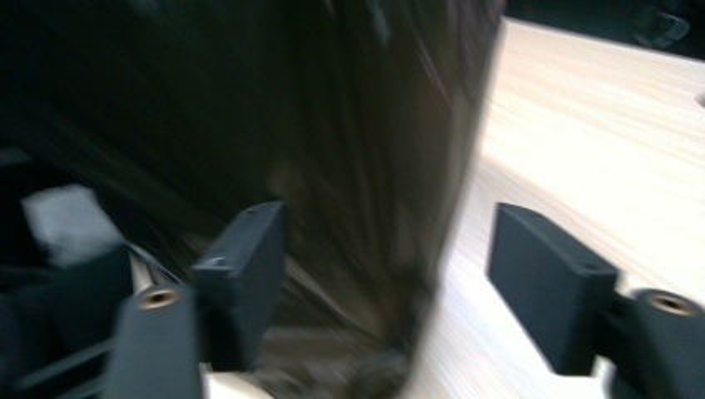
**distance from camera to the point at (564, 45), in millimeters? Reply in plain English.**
The camera is separated from the point at (564, 45) by 485 millimeters.

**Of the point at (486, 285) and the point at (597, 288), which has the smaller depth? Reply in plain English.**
In the depth comparison of the point at (486, 285) and the point at (597, 288), the closer one is the point at (597, 288).

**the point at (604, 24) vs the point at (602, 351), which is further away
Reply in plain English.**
As for the point at (604, 24) and the point at (602, 351), the farther away is the point at (604, 24).

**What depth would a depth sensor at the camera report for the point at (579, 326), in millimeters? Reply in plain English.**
The point at (579, 326) lies at roughly 68 millimeters from the camera.

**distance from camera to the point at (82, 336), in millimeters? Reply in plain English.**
From the lens, the point at (82, 336) is about 310 millimeters away.

